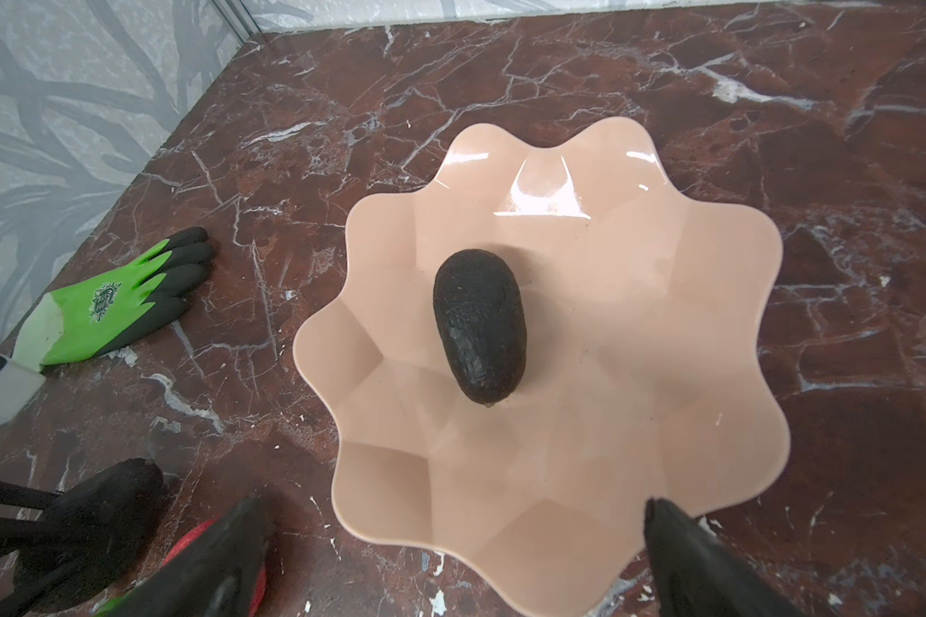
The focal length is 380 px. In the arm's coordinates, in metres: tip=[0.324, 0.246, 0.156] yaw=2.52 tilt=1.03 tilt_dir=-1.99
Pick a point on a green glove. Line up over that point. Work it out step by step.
Green glove: pixel (118, 307)
Going straight down, the gripper lands at: (516, 524)
Gap right in the picture ≈ -0.386 m
Gap up in the picture ≈ 0.187 m
Picture right, in the arm's axes = (cos(yaw), sin(yaw)) = (cos(2.52), sin(2.52)) = (-0.813, 0.582)
Picture up, in the arm's axes = (-sin(yaw), cos(yaw)) = (-0.582, -0.813)
Move = gap right × picture right + gap up × picture up = -0.386 × (-0.813, 0.582) + 0.187 × (-0.582, -0.813) = (0.205, -0.377) m
New position = tip + move = (0.324, 0.246) + (0.205, -0.377) = (0.529, -0.131) m
Distance to move = √(0.205² + (-0.377)²) = 0.429 m
Lined up already (within 0.02 m)? 0.429 ≥ 0.02, so no
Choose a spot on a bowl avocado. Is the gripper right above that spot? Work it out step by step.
Bowl avocado: pixel (478, 331)
Going straight down, the gripper lands at: (516, 524)
Gap right in the picture ≈ -0.010 m
Gap up in the picture ≈ 0.088 m
Picture right, in the arm's axes = (cos(yaw), sin(yaw)) = (cos(2.52), sin(2.52)) = (-0.813, 0.582)
Picture up, in the arm's axes = (-sin(yaw), cos(yaw)) = (-0.582, -0.813)
Move = gap right × picture right + gap up × picture up = -0.010 × (-0.813, 0.582) + 0.088 × (-0.582, -0.813) = (-0.043, -0.077) m
New position = tip + move = (0.324, 0.246) + (-0.043, -0.077) = (0.281, 0.169) m
Distance to move = √((-0.043)² + (-0.077)²) = 0.088 m
Lined up (within 0.02 m)? 0.088 ≥ 0.02, so no
